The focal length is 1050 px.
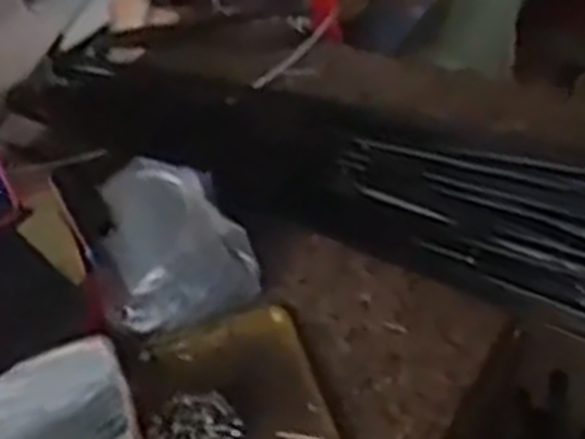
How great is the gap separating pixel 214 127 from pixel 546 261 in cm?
23.9

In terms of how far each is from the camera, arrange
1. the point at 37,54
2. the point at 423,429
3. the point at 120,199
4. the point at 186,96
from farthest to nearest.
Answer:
the point at 37,54, the point at 186,96, the point at 120,199, the point at 423,429

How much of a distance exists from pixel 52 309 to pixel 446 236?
0.781 feet

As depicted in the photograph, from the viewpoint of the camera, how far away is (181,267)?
605mm

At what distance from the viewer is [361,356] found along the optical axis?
1.985 feet

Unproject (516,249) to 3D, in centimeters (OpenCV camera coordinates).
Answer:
(13.2, 1.8, 62.3)

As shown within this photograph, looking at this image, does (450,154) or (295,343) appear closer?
(295,343)

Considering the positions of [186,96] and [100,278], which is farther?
[186,96]

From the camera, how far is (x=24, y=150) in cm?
76.0

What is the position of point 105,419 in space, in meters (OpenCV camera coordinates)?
(-0.104, 0.111, 0.580)

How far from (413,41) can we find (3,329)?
57.4 centimetres

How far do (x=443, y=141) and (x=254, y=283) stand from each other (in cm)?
16.2

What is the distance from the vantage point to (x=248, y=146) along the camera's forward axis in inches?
27.61

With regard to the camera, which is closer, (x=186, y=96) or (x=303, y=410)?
(x=303, y=410)

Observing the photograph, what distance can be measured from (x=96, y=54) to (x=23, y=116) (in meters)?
0.091

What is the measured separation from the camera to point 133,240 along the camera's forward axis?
622 mm

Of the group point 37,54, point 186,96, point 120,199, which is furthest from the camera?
point 37,54

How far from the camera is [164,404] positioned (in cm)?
57.6

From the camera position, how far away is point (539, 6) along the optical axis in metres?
1.613

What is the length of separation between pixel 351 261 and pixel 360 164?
0.212 ft

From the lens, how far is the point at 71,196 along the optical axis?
65.2cm

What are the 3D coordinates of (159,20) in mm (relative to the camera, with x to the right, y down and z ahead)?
(-109, -163, 867)

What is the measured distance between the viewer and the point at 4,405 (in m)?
0.569
